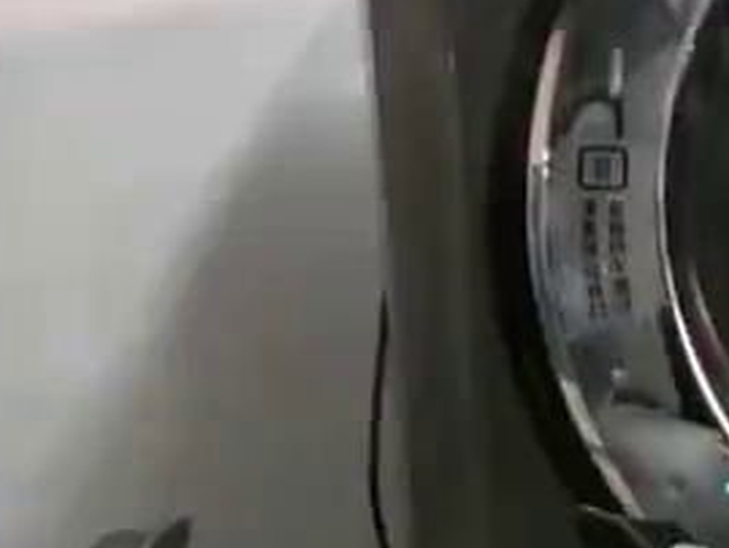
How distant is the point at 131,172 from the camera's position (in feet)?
4.141

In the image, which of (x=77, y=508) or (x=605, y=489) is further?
(x=77, y=508)

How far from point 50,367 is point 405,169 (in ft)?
3.002

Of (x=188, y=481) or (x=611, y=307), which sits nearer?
(x=611, y=307)

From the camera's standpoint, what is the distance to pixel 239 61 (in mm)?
1256

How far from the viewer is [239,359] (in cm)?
125.5

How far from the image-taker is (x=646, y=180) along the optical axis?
1.420ft

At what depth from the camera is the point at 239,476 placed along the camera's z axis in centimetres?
125.5

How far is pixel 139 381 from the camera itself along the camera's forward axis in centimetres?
126.2

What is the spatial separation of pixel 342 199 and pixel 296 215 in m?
0.068

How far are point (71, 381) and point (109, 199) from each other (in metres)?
0.266

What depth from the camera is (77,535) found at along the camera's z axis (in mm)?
1267

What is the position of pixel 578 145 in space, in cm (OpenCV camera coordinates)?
(10.3, -6.2, 43.7)

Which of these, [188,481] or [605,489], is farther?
[188,481]

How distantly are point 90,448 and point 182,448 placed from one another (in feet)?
0.443

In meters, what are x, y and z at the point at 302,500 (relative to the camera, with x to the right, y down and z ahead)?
(-0.089, 0.321, 1.251)

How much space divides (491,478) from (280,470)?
0.792m

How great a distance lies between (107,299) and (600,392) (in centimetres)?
95.4

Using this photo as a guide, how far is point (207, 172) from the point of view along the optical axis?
49.52 inches

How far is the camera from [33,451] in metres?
1.271

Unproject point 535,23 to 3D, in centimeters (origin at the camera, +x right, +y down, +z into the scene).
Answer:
(8.6, -12.6, 46.0)
